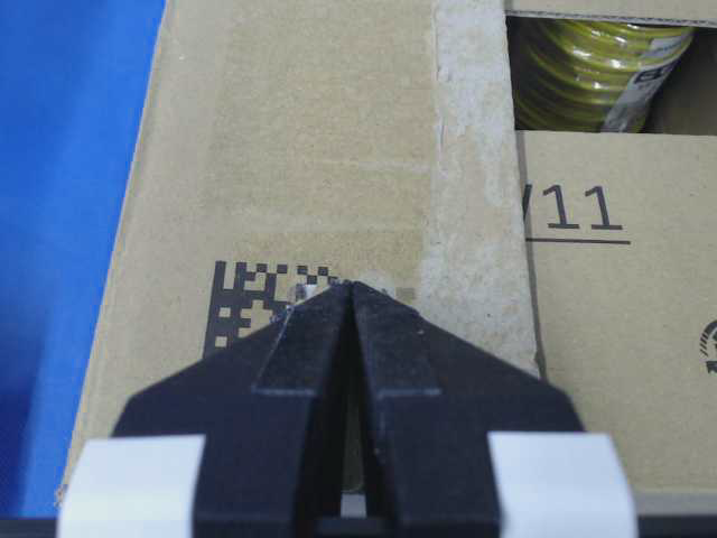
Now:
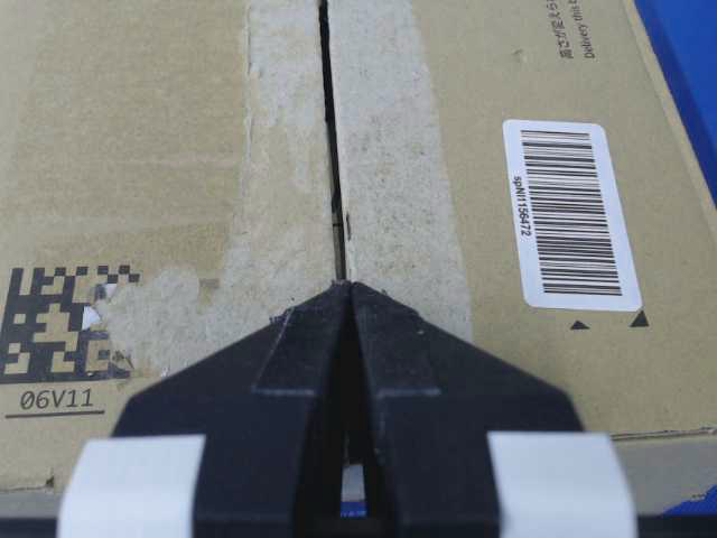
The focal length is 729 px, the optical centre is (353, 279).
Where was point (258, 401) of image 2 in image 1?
on the gripper
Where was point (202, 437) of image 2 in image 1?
on the gripper
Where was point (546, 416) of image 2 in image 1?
on the gripper
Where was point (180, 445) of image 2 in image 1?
on the gripper
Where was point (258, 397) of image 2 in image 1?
on the gripper
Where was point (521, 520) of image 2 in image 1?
on the gripper
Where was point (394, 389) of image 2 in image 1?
on the gripper
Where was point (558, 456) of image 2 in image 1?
on the gripper
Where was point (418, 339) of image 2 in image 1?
on the gripper
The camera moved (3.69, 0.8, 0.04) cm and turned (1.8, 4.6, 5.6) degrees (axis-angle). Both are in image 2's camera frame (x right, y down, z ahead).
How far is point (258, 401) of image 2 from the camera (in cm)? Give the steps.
Match in image 1: it moves with the camera, so can't triangulate
Estimated depth ≈ 9.4 cm
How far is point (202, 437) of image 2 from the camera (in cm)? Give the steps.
Match in image 1: it moves with the camera, so can't triangulate
Estimated depth ≈ 8.5 cm
